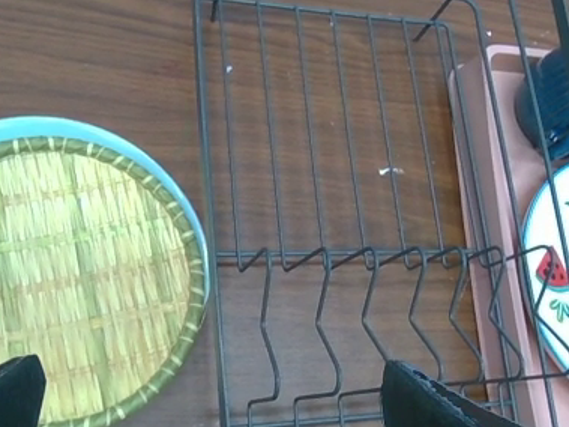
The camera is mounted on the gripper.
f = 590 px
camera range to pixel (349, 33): 496 mm
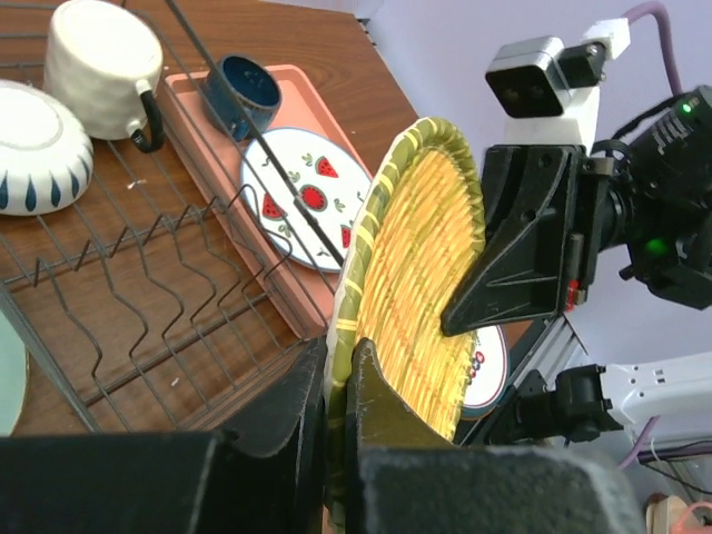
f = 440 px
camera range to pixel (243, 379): 430 mm
